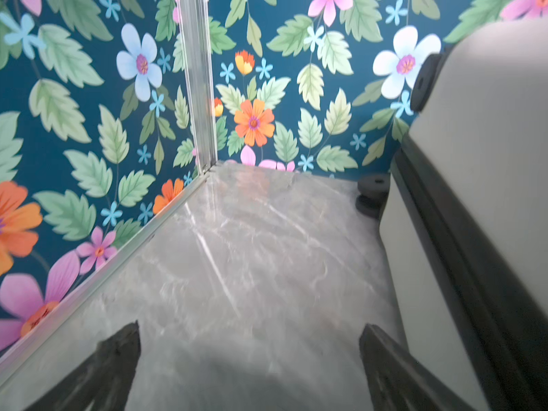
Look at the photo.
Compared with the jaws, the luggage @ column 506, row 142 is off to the right.
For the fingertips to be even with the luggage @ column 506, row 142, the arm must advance 6.0 cm.
